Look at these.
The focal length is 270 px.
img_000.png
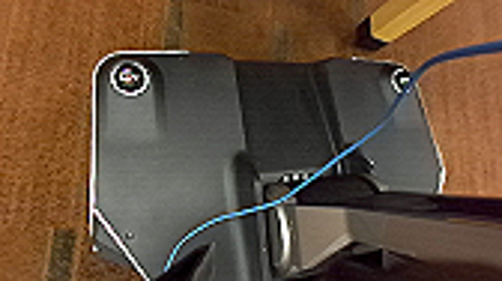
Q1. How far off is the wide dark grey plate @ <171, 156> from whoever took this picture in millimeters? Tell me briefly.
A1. Close to 405 mm.

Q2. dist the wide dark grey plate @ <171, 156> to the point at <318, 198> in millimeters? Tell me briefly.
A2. Around 218 mm.

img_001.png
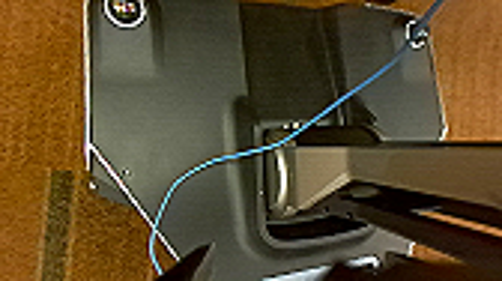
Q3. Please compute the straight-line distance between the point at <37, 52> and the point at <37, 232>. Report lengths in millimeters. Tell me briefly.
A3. approx 388 mm

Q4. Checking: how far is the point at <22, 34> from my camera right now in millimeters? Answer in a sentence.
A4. It's about 579 mm away.

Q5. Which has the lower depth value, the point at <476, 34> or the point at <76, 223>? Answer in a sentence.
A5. The closer one is the point at <76, 223>.

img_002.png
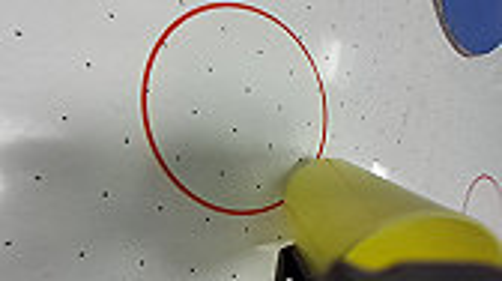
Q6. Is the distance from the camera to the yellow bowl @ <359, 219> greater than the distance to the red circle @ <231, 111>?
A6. No.

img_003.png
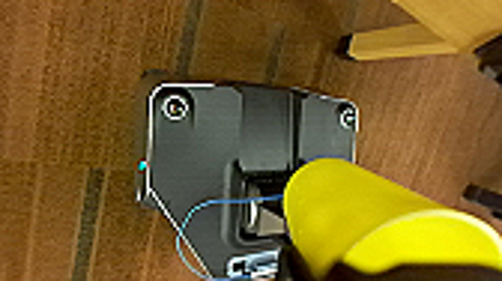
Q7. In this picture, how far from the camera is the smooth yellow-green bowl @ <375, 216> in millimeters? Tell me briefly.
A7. 114 mm, roughly.

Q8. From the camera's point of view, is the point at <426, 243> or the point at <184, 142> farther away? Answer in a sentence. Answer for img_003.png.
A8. My answer is the point at <184, 142>.

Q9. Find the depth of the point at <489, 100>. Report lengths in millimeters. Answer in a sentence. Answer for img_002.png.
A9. Its depth is about 354 mm.

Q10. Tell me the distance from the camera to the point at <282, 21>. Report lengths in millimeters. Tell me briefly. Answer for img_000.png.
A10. Depth: 850 mm.

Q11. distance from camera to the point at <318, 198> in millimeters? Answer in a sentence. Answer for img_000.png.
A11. I'd estimate 351 mm.

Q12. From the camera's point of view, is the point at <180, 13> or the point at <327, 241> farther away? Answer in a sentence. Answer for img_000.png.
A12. The point at <180, 13> is farther.

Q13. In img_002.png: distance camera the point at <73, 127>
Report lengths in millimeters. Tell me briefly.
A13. About 117 mm.

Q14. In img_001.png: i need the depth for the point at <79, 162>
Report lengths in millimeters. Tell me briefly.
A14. Somewhere near 606 mm.

